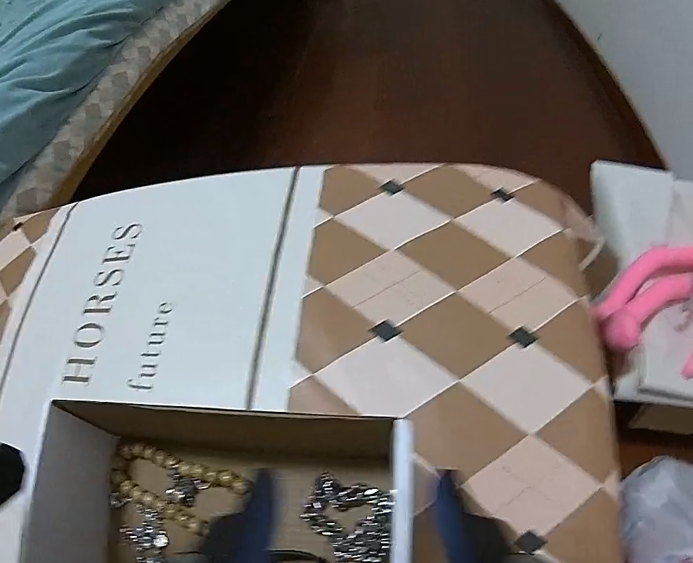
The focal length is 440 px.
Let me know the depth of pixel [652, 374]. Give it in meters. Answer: roughly 0.459 m
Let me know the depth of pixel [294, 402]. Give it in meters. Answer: roughly 0.242 m
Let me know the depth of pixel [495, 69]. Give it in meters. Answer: roughly 1.243 m
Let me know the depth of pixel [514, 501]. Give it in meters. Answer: roughly 0.197 m
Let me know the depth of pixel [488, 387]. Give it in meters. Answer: roughly 0.235 m
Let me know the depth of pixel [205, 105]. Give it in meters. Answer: roughly 1.240 m
